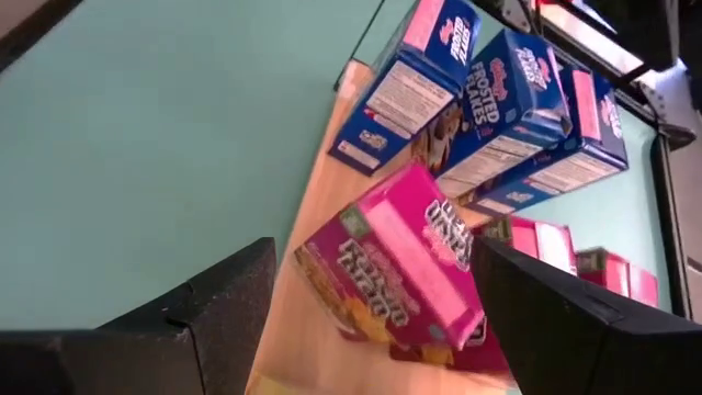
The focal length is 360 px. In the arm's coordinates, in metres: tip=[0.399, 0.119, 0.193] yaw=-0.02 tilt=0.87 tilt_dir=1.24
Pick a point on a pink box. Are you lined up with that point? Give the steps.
Pink box: pixel (384, 264)
Spot straight below the gripper: (296, 317)
Gap right in the picture ≈ 0.015 m
Gap up in the picture ≈ 0.008 m
Picture right, in the arm's axes = (cos(yaw), sin(yaw)) = (cos(-0.02), sin(-0.02)) = (1.000, -0.020)
Picture up, in the arm's axes = (-sin(yaw), cos(yaw)) = (0.020, 1.000)
Move = gap right * picture right + gap up * picture up = 0.015 * (1.000, -0.020) + 0.008 * (0.020, 1.000) = (0.015, 0.008) m
Target = tip + move = (0.399, 0.119) + (0.015, 0.008) = (0.414, 0.127) m
Distance to move = sqrt(0.015^2 + 0.008^2) = 0.017 m
Lined up (within 0.02 m)? 0.017 < 0.02, so yes
